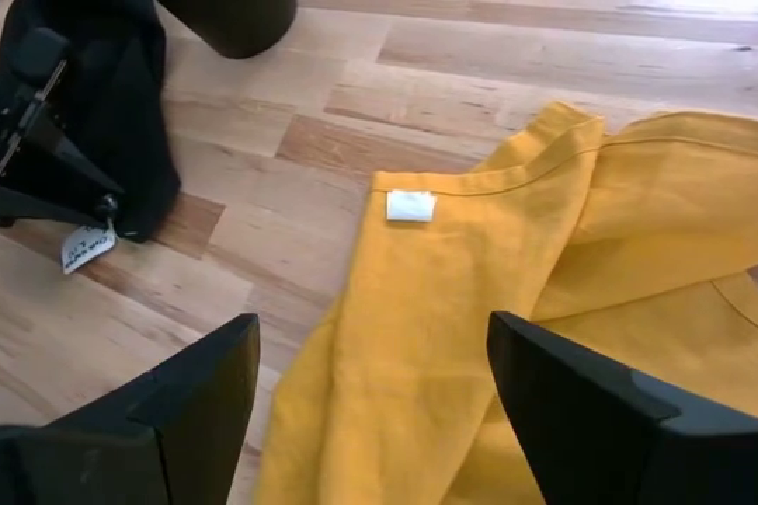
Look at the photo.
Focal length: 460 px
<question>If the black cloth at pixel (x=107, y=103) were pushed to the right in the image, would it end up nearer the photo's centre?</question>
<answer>yes</answer>
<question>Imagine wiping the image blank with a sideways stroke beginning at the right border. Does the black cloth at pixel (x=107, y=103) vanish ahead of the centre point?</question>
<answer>no</answer>
